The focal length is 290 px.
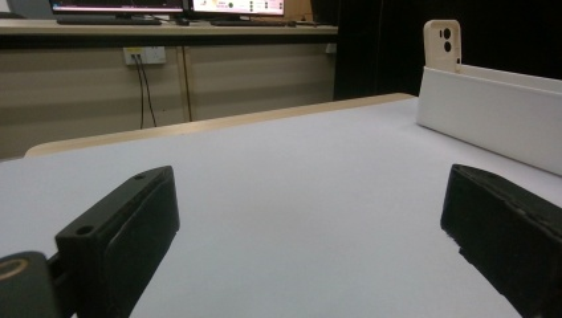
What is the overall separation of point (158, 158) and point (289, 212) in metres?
0.18

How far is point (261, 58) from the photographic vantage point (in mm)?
1609

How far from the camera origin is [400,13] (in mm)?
1313

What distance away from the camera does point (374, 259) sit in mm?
223

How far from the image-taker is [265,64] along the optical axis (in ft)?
5.36

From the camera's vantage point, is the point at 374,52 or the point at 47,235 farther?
the point at 374,52

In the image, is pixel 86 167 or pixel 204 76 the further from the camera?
pixel 204 76

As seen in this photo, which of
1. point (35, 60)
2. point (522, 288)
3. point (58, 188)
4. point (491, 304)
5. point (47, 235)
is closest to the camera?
point (522, 288)

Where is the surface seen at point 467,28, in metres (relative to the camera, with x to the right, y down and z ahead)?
(0.697, -0.492, 1.070)

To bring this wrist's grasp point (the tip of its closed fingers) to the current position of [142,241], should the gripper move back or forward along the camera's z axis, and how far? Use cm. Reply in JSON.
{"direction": "back", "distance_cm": 4.2}

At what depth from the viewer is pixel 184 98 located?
1.47 meters

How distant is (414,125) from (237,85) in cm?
125.7

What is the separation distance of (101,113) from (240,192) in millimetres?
1279

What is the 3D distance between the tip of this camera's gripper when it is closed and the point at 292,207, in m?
0.17

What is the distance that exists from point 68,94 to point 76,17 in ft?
1.40

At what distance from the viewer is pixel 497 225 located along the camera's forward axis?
0.07m

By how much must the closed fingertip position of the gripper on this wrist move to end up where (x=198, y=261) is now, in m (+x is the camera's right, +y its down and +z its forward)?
(-0.072, 0.069, 0.101)

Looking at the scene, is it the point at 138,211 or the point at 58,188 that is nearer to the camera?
the point at 138,211

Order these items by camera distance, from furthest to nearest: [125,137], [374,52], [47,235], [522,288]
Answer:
[374,52] → [125,137] → [47,235] → [522,288]

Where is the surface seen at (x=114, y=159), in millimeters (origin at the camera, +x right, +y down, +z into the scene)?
(-198, 0, 340)

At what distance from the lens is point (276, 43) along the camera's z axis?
48.32 inches

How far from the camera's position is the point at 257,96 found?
5.561ft

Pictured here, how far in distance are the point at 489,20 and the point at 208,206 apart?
1.20 metres

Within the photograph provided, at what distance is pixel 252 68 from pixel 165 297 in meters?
1.54

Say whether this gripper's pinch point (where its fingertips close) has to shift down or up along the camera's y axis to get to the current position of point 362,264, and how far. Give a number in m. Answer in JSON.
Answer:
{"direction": "down", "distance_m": 0.072}

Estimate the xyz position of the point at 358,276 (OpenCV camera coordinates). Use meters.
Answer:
(0.056, 0.085, 0.208)

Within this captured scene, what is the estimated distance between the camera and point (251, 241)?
0.23 meters
